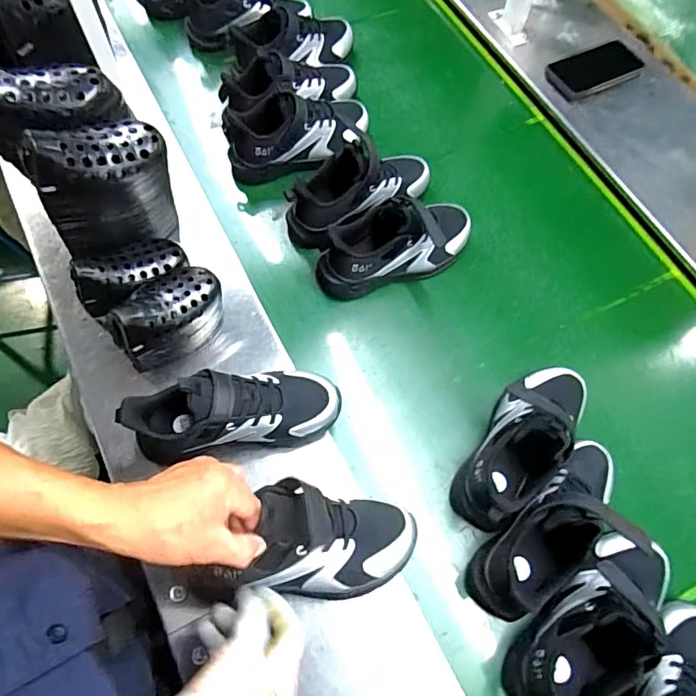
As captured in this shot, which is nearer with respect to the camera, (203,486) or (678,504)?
(203,486)

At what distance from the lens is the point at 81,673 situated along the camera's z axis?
28.7cm

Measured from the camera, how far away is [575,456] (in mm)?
560

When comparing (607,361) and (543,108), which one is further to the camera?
(543,108)

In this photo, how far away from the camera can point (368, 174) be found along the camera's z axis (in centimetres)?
63.9

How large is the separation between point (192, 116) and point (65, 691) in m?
0.98

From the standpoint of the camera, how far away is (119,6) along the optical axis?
102.7 centimetres

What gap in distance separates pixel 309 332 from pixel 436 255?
0.660 ft

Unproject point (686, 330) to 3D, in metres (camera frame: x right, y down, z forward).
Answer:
(0.463, -0.024, 0.676)

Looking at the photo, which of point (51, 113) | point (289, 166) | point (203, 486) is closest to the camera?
point (203, 486)

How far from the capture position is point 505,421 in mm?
567

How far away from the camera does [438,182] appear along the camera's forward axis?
75.4cm

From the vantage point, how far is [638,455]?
60.5 centimetres

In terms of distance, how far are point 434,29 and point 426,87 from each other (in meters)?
0.13

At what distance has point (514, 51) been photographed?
859 mm

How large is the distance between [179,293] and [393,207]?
0.27 metres

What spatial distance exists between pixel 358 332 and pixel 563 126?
507 millimetres

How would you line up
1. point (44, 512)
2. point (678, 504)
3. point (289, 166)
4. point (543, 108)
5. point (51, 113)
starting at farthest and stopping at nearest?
point (543, 108)
point (289, 166)
point (678, 504)
point (51, 113)
point (44, 512)

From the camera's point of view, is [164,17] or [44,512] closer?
[44,512]

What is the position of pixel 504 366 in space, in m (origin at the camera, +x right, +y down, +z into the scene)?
(0.204, 0.024, 0.645)

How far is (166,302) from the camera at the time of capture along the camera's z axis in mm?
529

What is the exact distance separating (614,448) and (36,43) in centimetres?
82.0

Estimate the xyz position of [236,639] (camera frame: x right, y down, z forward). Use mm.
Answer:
(-84, 222, 375)
